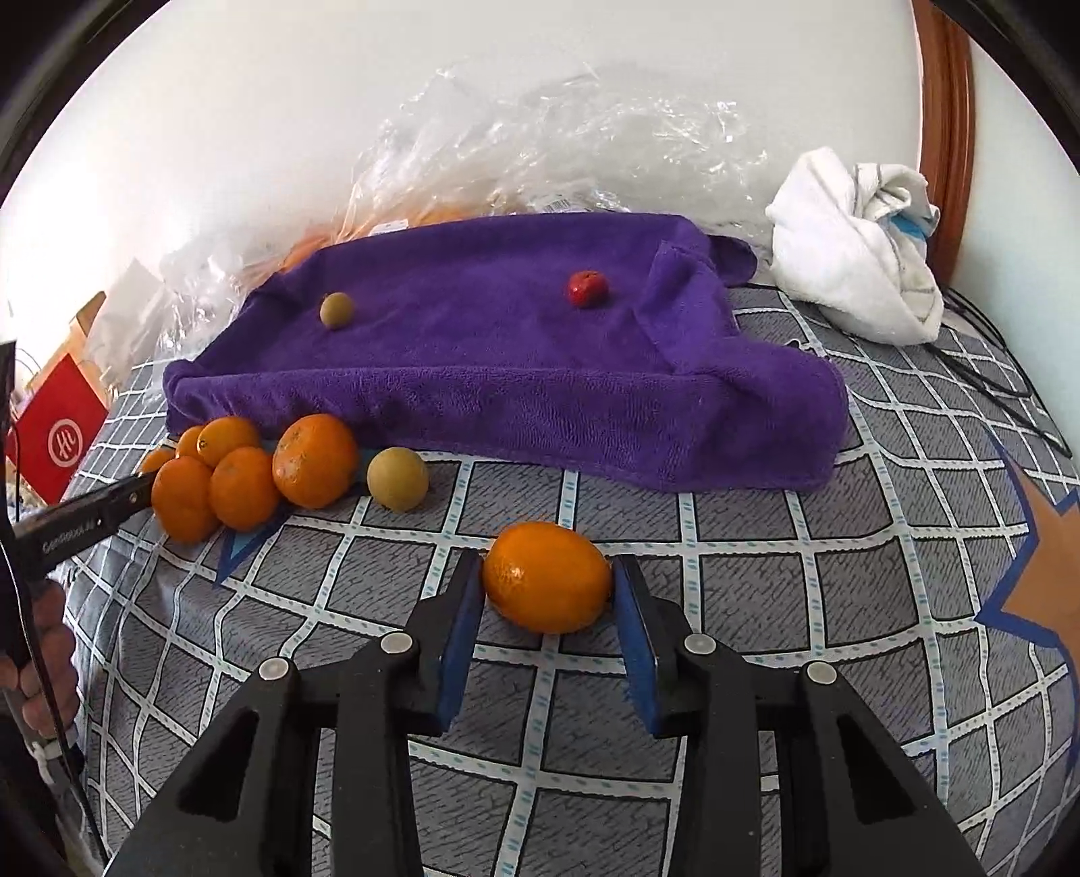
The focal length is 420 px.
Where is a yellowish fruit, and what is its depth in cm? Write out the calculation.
Position in the image: (397, 479)
Endpoints: (397, 447), (397, 512)
Apparent size = 512 − 447 = 65 px
Physical size ≈ 2.4 cm
Depth = focal length × physical size ÷ apparent size = 420 × 2.4 ÷ 65 = 15.5 cm
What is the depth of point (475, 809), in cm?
8.2
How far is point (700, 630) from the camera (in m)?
0.111
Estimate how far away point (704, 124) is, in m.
0.257
